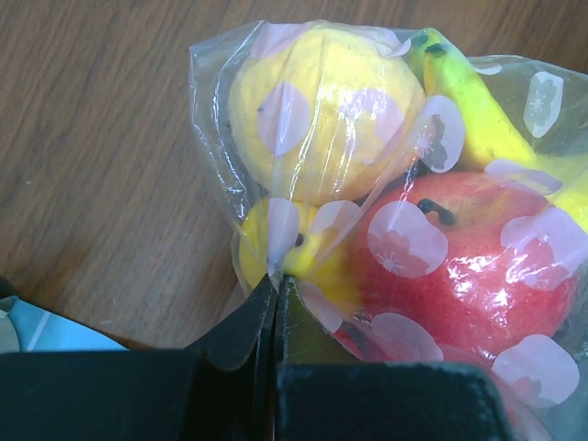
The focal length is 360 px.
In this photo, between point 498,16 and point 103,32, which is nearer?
point 103,32

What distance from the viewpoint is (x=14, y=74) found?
20.1cm

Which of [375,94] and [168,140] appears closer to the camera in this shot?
[375,94]

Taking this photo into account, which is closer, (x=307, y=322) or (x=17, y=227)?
(x=307, y=322)

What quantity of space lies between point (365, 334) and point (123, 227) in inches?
6.01

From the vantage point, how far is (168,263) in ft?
0.703

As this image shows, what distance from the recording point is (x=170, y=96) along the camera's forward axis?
0.212 meters

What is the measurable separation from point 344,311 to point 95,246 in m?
0.154

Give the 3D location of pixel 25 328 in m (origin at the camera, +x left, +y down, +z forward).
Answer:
(0.157, 0.060, 0.202)

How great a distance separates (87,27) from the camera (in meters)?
0.205

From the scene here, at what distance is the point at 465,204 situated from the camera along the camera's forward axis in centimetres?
15.1

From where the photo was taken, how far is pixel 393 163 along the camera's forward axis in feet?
0.513

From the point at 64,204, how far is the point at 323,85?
6.47 inches

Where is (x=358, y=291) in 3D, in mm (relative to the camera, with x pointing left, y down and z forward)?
(-24, 28, 145)

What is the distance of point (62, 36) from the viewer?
0.203 metres

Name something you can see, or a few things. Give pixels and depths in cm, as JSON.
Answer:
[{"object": "banana", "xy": [469, 102], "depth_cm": 16.3}, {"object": "red apple", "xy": [459, 249], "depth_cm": 14.1}, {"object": "lumpy yellow fruit", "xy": [317, 110], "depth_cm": 14.7}]

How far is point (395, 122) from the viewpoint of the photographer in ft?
0.507

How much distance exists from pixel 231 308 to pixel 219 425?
0.574 feet
